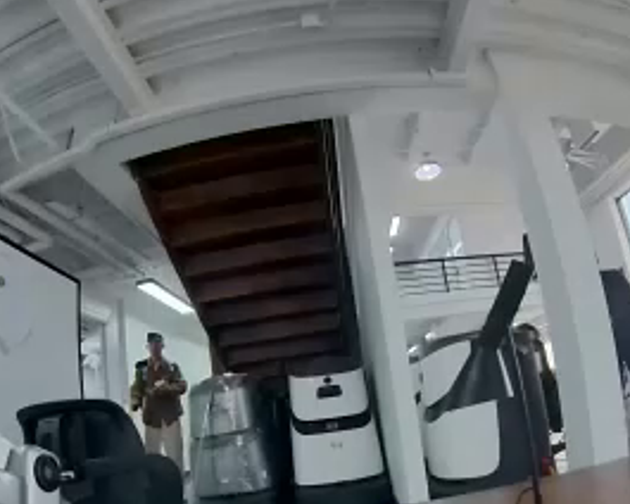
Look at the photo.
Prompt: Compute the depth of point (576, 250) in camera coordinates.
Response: Approximately 1.49 m.

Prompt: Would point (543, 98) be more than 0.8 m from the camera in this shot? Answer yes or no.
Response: yes

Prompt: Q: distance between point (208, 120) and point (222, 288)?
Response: Approximately 1.40 m.

